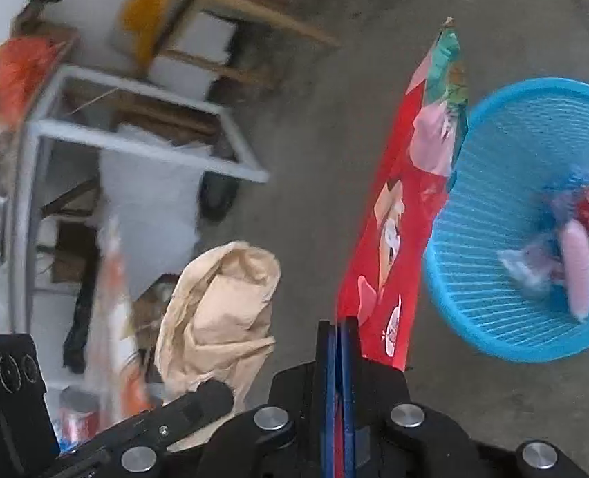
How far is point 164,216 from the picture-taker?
5.709 feet

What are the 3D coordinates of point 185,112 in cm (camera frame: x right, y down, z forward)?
(-48.7, -55.0, 178.1)

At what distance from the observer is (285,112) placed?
1241mm

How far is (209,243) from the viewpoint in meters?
1.628

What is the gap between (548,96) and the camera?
0.331m

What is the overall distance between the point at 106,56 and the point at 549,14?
2197mm

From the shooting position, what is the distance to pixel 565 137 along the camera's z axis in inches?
14.88

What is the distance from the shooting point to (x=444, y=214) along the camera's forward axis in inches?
16.91

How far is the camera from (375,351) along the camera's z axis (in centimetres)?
12.7

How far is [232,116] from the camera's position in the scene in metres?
1.621

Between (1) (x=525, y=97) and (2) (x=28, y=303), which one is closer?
(1) (x=525, y=97)

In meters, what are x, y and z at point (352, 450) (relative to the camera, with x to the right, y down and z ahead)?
(0.011, 0.042, 0.077)

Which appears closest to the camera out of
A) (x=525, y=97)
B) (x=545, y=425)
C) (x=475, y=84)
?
(x=525, y=97)

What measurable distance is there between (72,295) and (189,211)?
970mm

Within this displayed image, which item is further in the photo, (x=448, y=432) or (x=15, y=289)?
(x=15, y=289)

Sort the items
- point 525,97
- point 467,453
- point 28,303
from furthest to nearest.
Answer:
point 28,303
point 525,97
point 467,453

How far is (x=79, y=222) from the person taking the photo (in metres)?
2.313

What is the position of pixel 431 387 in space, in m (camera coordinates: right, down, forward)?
(0.223, 0.249, 0.652)

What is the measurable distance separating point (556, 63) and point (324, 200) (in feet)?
2.000

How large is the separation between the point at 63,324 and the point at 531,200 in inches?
92.22

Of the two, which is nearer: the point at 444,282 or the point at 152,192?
the point at 444,282

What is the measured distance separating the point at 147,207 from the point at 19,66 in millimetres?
841

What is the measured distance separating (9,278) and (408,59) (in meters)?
1.282
